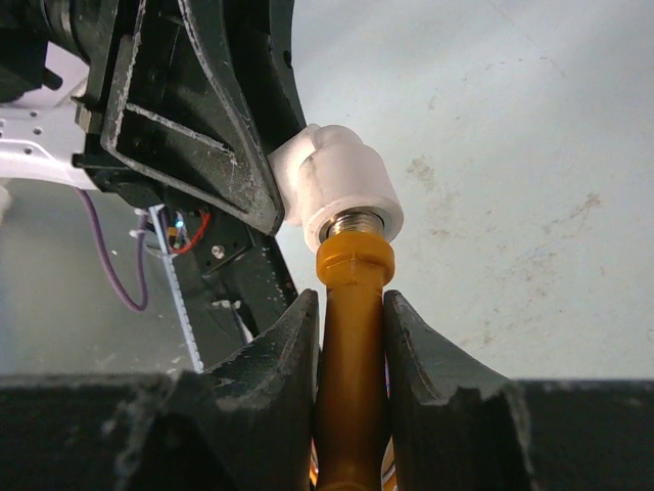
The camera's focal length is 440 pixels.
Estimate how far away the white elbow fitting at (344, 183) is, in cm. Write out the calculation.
True size ≈ 4.2 cm
Edge pixels: (283, 200), (386, 173)
Size in the image = sqrt((386 - 283)^2 + (200 - 173)^2) = 106 px
Depth = focal length * true size / size in the image = 440 * 4.2 / 106 = 17.4 cm
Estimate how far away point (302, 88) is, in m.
0.491
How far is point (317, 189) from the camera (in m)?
0.159
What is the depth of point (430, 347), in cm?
9.3
